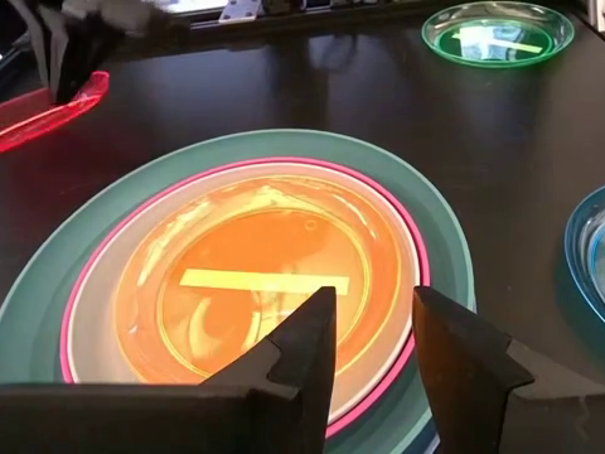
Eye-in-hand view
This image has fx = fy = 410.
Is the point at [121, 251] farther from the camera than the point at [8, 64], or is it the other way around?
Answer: The point at [8, 64], by depth.
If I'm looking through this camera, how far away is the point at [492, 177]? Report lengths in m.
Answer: Looks like 0.301m.
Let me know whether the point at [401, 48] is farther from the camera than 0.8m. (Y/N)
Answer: N.
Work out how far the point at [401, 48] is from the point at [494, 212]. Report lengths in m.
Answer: 0.274m
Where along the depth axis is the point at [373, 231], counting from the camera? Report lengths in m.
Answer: About 0.242m from the camera.
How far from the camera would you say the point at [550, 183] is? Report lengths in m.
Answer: About 0.286m.
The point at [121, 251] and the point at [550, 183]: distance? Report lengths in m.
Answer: roughly 0.298m
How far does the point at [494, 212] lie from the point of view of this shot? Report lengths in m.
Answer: Roughly 0.276m.
